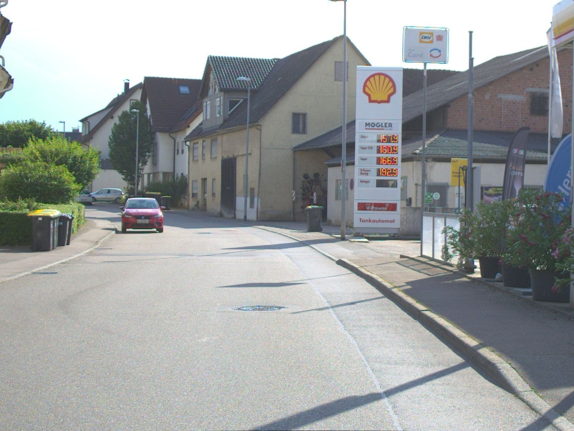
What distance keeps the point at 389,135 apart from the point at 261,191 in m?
30.0

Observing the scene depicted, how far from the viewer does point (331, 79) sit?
7258 centimetres

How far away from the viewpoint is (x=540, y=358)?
10809mm

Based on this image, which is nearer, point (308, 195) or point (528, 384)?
point (528, 384)

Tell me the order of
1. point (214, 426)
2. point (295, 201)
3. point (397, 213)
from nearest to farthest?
1. point (214, 426)
2. point (397, 213)
3. point (295, 201)

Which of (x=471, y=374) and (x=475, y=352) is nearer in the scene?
(x=471, y=374)

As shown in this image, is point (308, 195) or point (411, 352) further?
point (308, 195)

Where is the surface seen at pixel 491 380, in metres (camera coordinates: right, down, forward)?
(1.73, 1.38, 10.36)

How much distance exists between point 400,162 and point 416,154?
6.88 metres

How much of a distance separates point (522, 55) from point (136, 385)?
6433cm

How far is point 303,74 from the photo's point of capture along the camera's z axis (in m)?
74.9

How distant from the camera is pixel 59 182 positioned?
49616mm

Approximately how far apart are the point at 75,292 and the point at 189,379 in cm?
937

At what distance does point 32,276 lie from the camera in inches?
927

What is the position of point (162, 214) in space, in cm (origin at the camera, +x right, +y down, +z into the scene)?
(-516, -4, 5097)

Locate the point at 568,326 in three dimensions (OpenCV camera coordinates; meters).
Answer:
(3.05, 1.19, 13.32)

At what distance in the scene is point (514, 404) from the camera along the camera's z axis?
9035 mm

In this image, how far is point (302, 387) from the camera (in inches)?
392

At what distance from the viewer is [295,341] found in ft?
42.8

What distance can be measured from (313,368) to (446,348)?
1939 millimetres

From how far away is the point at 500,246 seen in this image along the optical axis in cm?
2025

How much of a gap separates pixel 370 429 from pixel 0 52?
32652mm

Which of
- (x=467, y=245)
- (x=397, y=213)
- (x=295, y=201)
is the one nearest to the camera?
(x=467, y=245)
